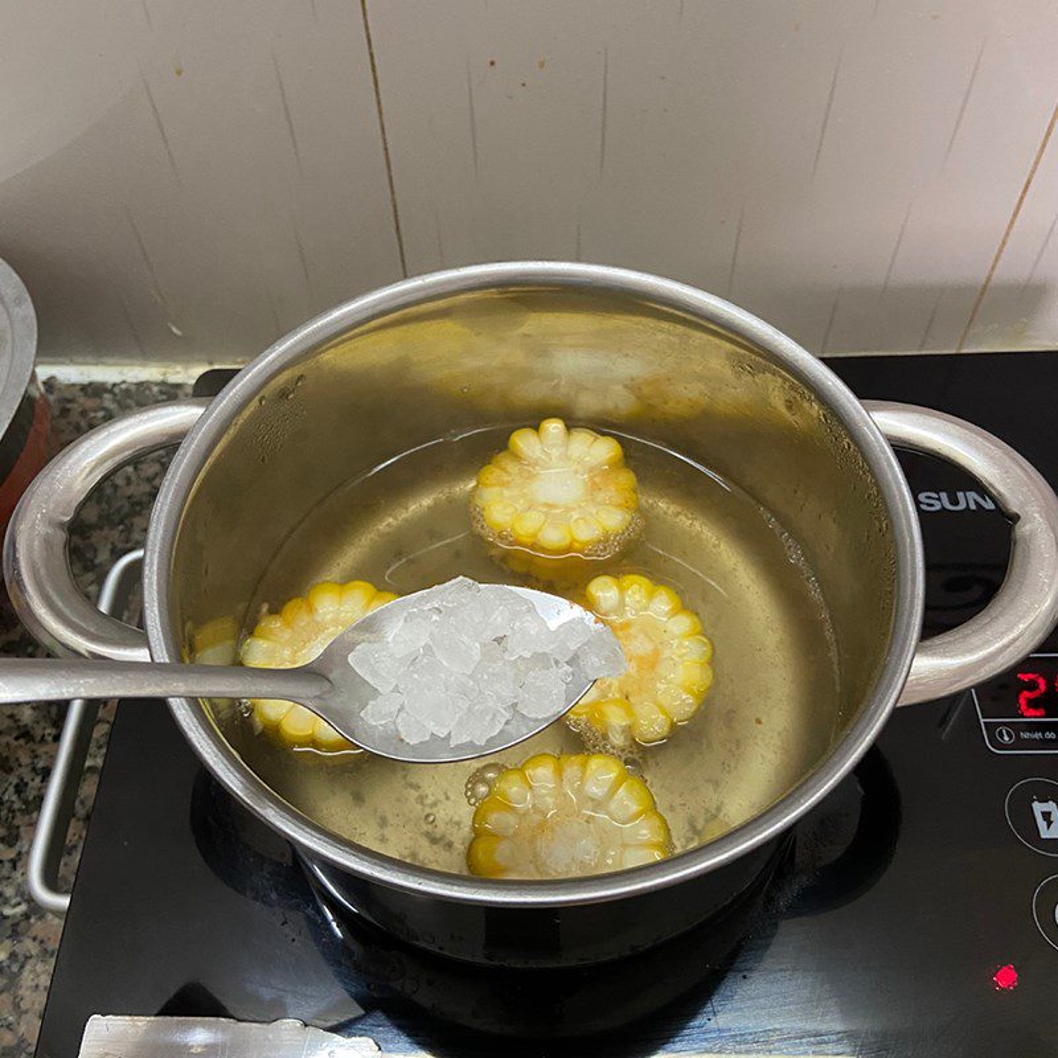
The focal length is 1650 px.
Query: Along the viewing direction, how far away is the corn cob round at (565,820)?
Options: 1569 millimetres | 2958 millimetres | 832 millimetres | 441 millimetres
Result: 441 millimetres
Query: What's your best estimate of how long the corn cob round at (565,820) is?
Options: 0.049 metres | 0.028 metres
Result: 0.049 metres
